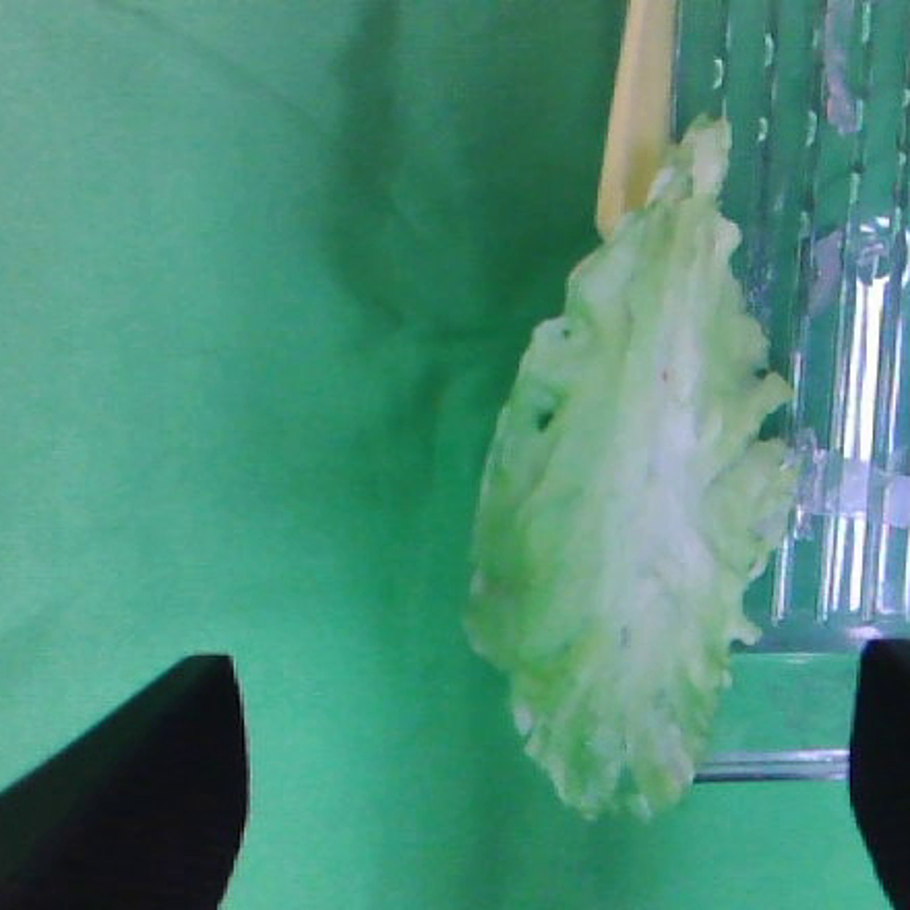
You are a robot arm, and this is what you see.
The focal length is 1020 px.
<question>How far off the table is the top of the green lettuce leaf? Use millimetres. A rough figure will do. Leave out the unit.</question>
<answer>88</answer>
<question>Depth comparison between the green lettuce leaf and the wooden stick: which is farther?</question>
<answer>wooden stick</answer>
